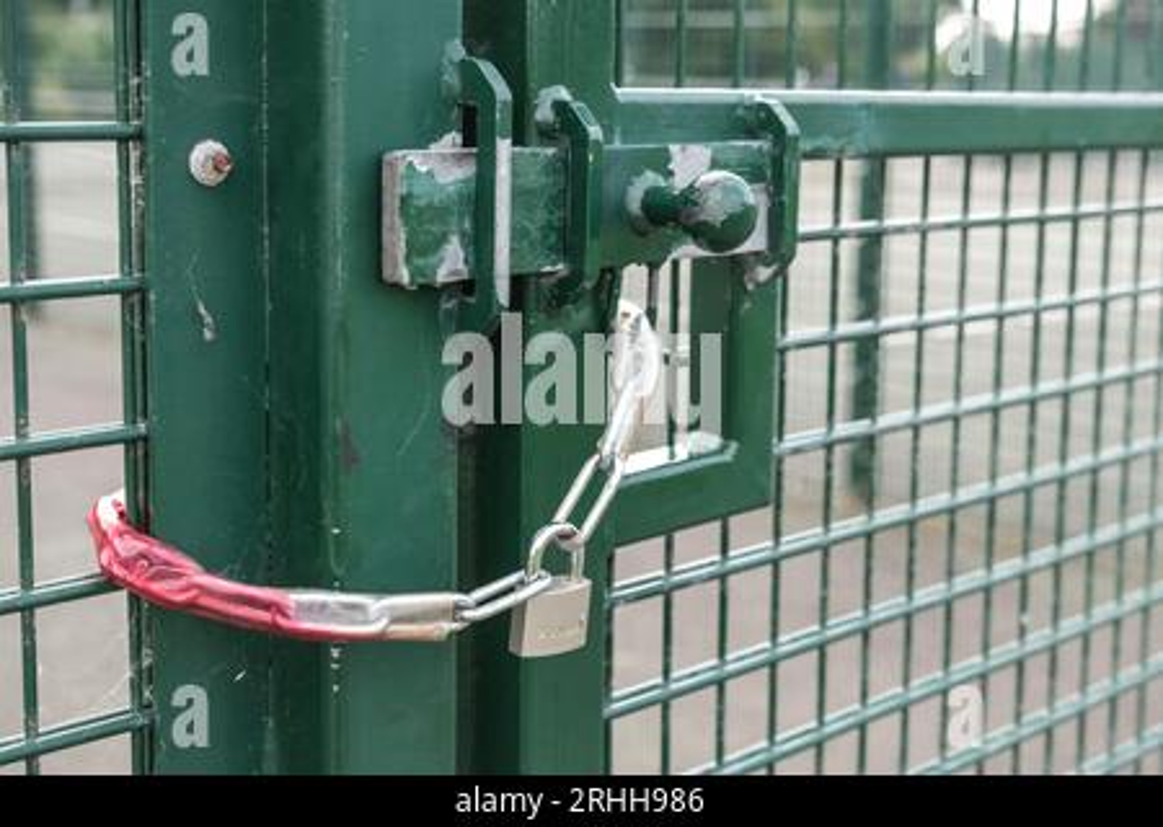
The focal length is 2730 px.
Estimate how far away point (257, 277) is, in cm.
140.4
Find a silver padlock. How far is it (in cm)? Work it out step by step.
Location: (554, 603)
Endpoints: (544, 655), (569, 525)
Apparent span = sqrt((569 - 544)**2 + (655 - 525)**2) = 132 px
Actual span ~ 6.8 cm
Distance from the camera = focal length * actual span / apparent span = 2730 * 6.8 / 132 = 140.6 cm
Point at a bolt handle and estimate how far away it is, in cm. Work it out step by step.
Location: (706, 210)
Endpoints: (642, 202), (758, 215)
Apparent span = sqrt((758 - 642)**2 + (215 - 202)**2) = 117 px
Actual span ~ 6.2 cm
Distance from the camera = focal length * actual span / apparent span = 2730 * 6.2 / 117 = 144.7 cm
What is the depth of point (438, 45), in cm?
140.5
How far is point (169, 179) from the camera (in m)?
1.37
